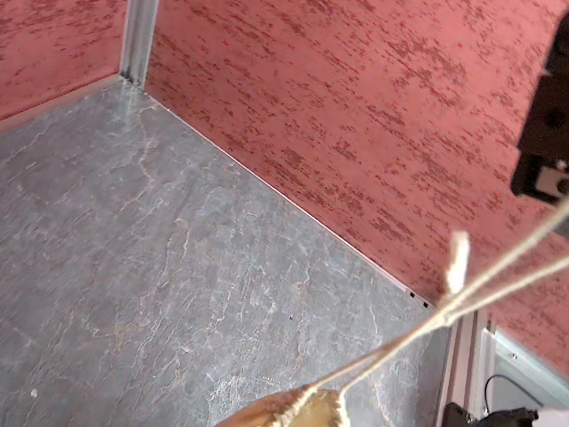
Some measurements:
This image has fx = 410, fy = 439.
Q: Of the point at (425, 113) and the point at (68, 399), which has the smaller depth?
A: Between the point at (425, 113) and the point at (68, 399), the lens is nearest to the point at (68, 399).
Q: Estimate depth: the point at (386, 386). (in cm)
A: In camera coordinates, the point at (386, 386) has a depth of 56.6 cm.
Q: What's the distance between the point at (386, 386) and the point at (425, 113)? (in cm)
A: The vector from the point at (386, 386) to the point at (425, 113) has a length of 38.4 cm.
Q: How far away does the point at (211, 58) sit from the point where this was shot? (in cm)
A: From the lens, the point at (211, 58) is about 74.3 cm away.
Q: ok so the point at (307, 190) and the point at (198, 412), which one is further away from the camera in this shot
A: Looking at the point at (307, 190) and the point at (198, 412), the one further back is the point at (307, 190).
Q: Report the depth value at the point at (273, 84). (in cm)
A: Measured from the camera, the point at (273, 84) is 71.4 cm away.
